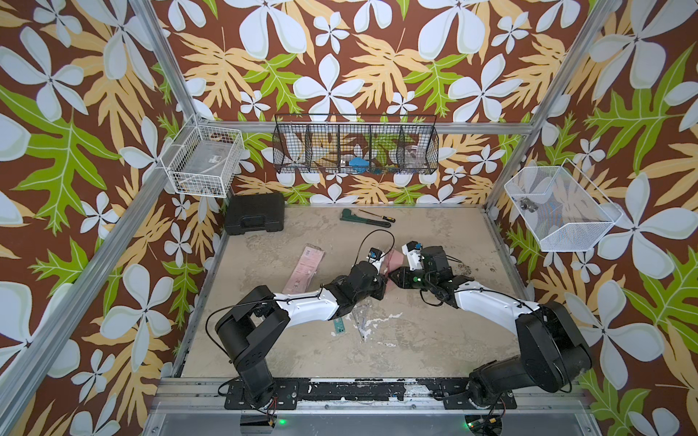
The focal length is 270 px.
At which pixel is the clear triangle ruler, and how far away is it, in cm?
(360, 314), 91.0 cm
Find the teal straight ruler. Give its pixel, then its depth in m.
(339, 324), 0.889 m
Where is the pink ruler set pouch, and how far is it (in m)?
(301, 277), 0.985 m
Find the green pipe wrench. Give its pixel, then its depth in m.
(347, 214), 1.179 m
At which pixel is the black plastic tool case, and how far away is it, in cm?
(261, 212), 118.8 cm
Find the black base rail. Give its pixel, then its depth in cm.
(286, 394), 75.5 cm
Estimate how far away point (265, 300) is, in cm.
51.6
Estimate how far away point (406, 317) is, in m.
0.908
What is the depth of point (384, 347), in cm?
84.8
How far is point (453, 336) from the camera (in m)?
0.865
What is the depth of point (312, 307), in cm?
56.1
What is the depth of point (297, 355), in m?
0.828
